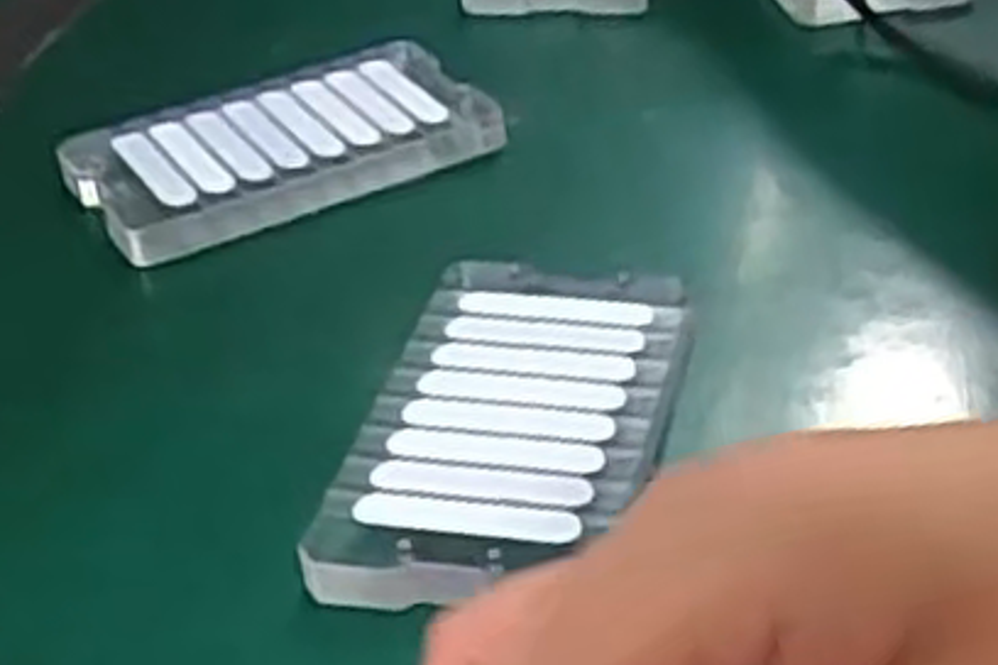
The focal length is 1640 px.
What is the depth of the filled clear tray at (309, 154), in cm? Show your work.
Opposite edges: (83, 210), (484, 92)
Real span ~ 13.0 cm
Apparent span = sqrt((484 - 83)**2 + (210 - 92)**2) = 418 px
Depth = focal length * real span / apparent span = 1640 * 13.0 / 418 = 51.0 cm
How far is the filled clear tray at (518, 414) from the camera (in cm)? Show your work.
Opposite edges: (307, 593), (678, 287)
Real span ~ 11.5 cm
Apparent span = sqrt((678 - 307)**2 + (593 - 287)**2) = 481 px
Depth = focal length * real span / apparent span = 1640 * 11.5 / 481 = 39.2 cm
